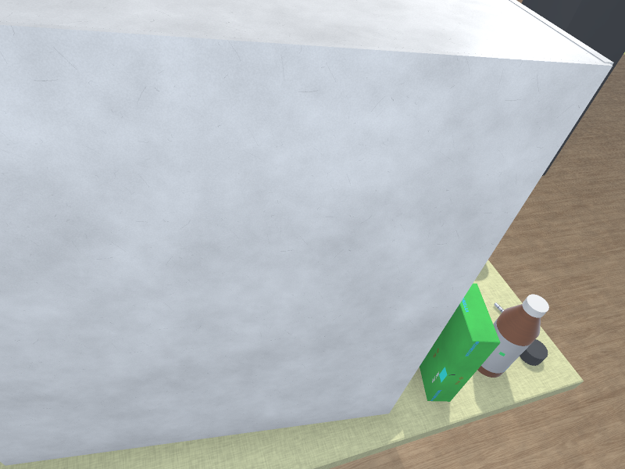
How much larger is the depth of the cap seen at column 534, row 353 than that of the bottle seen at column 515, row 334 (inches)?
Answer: 3.7
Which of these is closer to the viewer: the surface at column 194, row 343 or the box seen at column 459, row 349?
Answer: surface at column 194, row 343
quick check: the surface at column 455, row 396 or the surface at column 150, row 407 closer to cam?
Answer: surface at column 150, row 407
